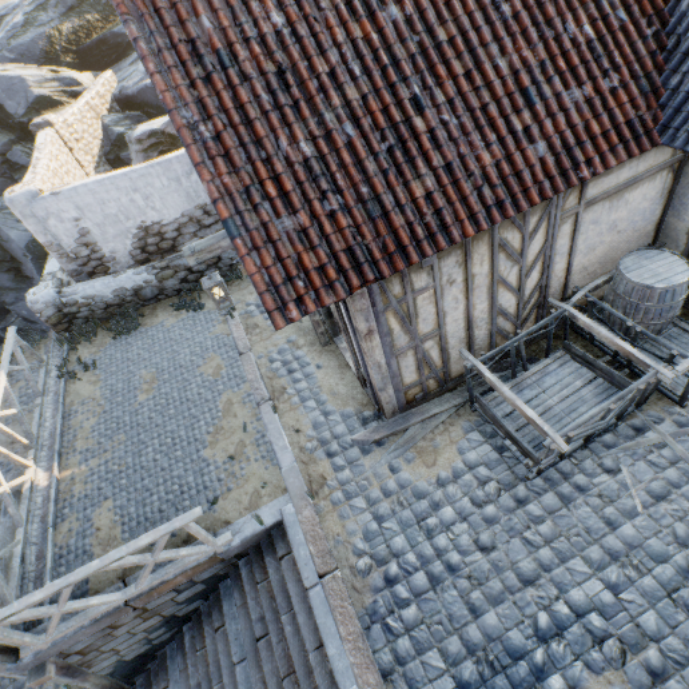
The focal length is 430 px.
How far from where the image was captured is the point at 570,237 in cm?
596

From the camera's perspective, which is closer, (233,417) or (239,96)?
(239,96)

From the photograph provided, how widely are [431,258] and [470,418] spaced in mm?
2879

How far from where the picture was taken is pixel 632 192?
5899 mm

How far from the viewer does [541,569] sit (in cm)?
520

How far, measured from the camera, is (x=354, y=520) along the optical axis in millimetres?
6116

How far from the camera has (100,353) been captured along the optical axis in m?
9.99

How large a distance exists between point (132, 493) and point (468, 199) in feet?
22.7

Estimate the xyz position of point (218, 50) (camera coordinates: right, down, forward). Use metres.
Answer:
(-1.39, -3.26, 4.61)

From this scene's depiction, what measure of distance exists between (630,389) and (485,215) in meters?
2.85

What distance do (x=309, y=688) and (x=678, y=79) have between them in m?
8.70

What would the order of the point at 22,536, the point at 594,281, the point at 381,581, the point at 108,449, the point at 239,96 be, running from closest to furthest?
the point at 239,96 < the point at 381,581 < the point at 594,281 < the point at 22,536 < the point at 108,449

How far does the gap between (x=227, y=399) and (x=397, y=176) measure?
5.24 m

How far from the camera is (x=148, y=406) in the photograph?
27.9 feet

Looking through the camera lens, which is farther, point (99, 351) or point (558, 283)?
point (99, 351)

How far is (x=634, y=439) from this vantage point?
590 centimetres

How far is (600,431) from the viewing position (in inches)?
234

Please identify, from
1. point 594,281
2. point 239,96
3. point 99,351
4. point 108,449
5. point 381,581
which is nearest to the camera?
point 239,96

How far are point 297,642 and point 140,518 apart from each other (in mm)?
3113

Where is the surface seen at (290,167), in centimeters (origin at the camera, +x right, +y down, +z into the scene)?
(-60, -198, 471)

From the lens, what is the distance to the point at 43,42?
17876mm

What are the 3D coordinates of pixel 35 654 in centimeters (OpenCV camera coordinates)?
(-414, 414, 596)

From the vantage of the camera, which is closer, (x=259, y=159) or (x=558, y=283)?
(x=259, y=159)
